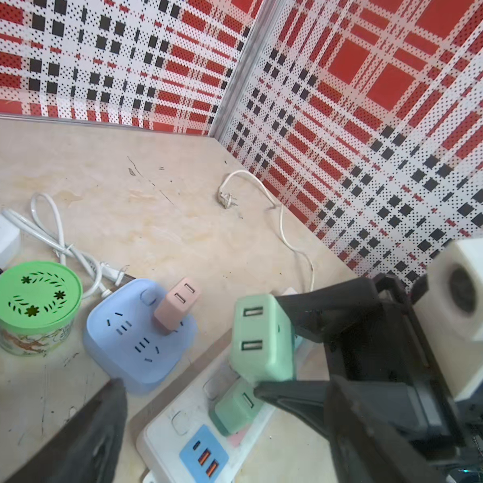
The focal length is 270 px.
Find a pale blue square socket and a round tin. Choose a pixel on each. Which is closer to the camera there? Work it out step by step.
Pale blue square socket: pixel (135, 334), depth ≈ 27.5 cm
Round tin: pixel (34, 293), depth ≈ 23.7 cm
Compare the depths: 23.7 < 27.5
Answer: round tin
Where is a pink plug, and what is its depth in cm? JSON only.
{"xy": [176, 309], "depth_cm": 26.5}
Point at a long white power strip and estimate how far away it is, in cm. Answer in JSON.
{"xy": [168, 435], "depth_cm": 22.8}
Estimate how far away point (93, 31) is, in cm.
51.9
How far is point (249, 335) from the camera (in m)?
0.147
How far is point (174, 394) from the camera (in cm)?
28.2
